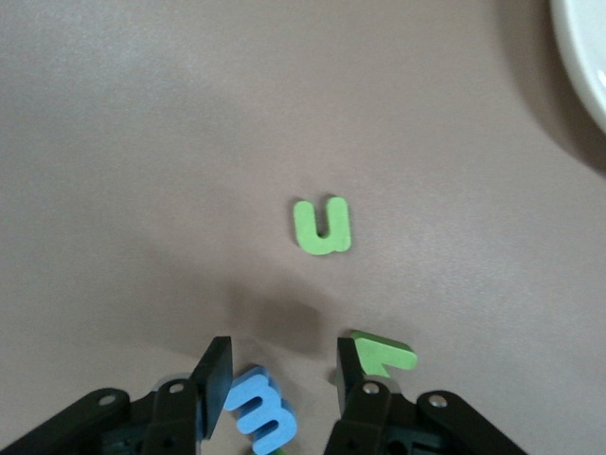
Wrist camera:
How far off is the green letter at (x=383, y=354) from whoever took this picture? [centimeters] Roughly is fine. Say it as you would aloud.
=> Seventeen centimetres
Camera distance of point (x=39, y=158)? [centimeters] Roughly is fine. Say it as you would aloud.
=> Fifteen centimetres
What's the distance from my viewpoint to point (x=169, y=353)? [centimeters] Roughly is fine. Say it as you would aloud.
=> Seventeen centimetres
